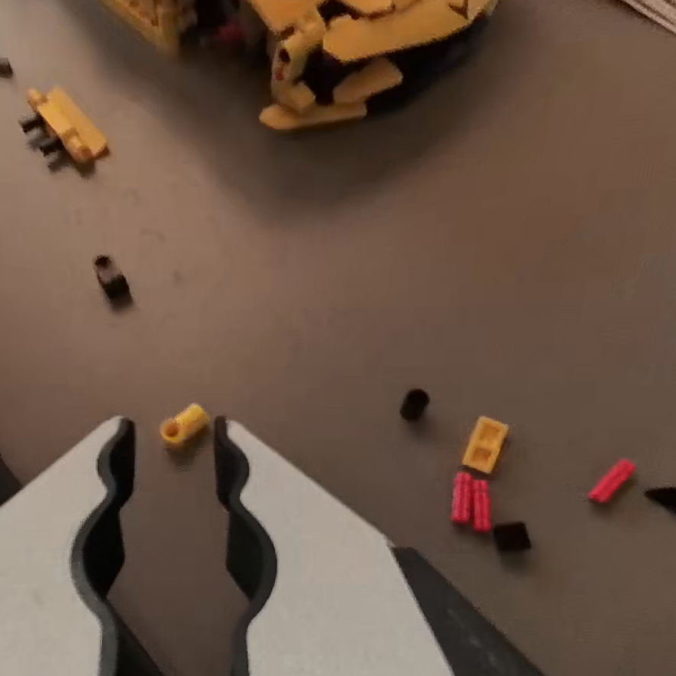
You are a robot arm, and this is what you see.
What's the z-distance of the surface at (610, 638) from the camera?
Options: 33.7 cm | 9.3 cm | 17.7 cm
17.7 cm

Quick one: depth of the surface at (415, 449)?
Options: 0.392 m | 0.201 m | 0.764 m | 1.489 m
0.201 m

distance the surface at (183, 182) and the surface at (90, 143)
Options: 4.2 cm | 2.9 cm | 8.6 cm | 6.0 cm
4.2 cm

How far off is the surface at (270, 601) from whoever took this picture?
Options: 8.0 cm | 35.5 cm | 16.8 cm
8.0 cm

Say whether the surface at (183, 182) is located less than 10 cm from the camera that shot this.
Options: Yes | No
No

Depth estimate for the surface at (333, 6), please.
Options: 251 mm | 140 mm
251 mm

